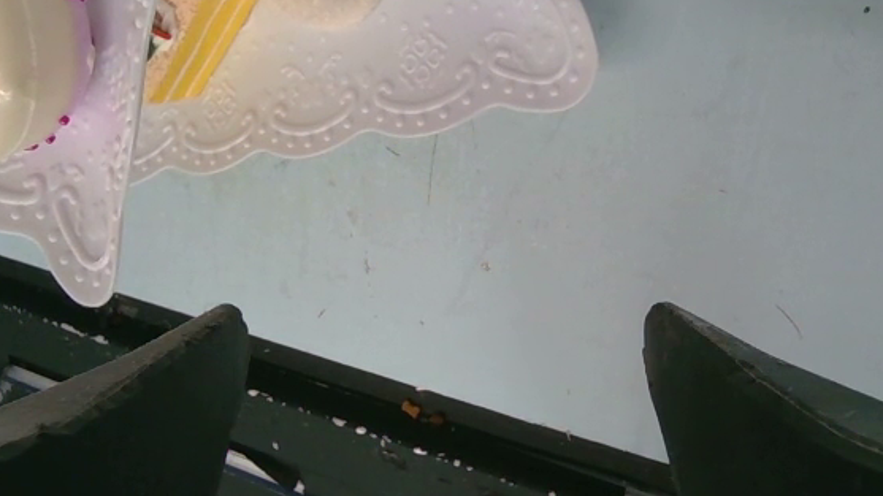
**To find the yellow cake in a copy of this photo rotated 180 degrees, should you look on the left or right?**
right

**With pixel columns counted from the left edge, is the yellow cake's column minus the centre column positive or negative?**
negative

